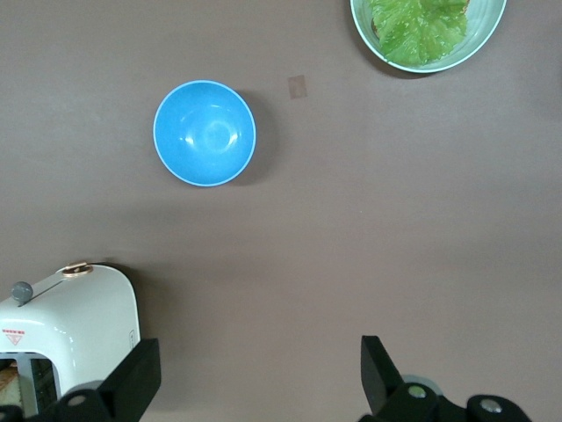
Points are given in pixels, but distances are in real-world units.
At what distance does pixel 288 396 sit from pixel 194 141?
446mm

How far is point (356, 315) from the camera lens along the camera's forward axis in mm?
543

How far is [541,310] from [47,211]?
790 mm

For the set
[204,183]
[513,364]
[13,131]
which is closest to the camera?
[204,183]

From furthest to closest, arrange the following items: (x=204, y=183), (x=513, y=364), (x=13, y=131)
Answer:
(x=513, y=364)
(x=13, y=131)
(x=204, y=183)

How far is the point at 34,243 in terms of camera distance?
21.29 inches

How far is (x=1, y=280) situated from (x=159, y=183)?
1.047ft

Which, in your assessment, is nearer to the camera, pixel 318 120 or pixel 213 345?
pixel 318 120

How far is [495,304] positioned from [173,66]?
0.606m

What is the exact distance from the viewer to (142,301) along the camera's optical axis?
0.553 m

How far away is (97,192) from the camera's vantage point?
52.1 cm

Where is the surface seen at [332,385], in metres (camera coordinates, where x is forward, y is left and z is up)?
(0.570, -0.082, -0.287)

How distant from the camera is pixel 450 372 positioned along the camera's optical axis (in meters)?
0.556

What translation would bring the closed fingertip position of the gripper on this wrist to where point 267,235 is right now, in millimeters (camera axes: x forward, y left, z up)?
(359, 15, 31)

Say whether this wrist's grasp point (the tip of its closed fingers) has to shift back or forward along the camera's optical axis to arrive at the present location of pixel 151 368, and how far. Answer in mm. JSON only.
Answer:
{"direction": "back", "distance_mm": 23}

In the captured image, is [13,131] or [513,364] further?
[513,364]

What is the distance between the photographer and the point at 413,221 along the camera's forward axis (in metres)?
0.510

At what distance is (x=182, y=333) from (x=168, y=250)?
0.145 m

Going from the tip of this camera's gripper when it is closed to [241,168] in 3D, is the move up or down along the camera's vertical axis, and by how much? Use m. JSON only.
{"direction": "up", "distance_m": 0.123}

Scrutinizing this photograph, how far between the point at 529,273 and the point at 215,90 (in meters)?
0.538

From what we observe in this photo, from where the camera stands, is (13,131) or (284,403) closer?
(13,131)

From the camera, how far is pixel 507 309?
20.93 inches

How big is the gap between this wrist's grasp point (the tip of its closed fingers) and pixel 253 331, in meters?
0.414

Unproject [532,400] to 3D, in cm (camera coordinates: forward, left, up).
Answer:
(56.1, -41.2, -30.7)

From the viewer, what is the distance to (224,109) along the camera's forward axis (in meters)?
0.475

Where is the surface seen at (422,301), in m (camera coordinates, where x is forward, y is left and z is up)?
(0.534, -0.219, -0.137)

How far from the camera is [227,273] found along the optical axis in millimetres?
538
